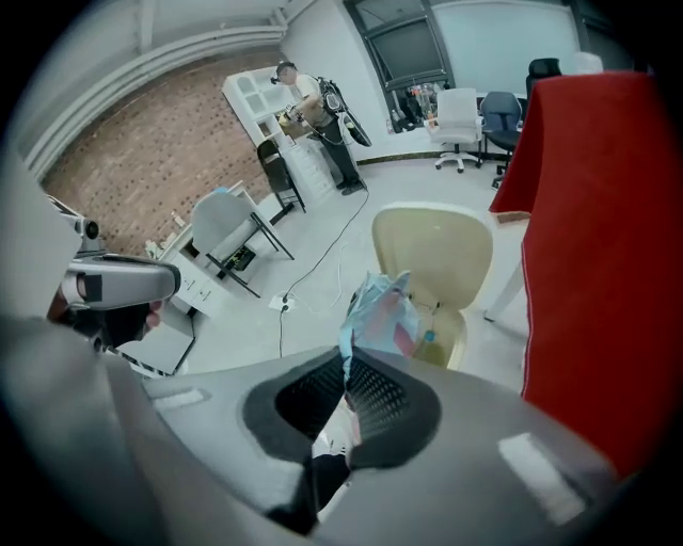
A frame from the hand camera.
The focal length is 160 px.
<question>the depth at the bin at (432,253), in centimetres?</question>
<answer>Around 22.3 centimetres.</answer>
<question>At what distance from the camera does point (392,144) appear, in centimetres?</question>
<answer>I'd say 190.9 centimetres.</answer>
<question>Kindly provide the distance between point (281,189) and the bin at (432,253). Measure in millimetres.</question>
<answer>My estimate is 2056 millimetres.</answer>
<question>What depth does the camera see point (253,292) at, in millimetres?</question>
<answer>1174 millimetres or so.</answer>
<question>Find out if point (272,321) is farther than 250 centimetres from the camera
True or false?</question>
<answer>false</answer>
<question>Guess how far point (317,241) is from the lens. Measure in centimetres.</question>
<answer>139.3 centimetres or so.</answer>
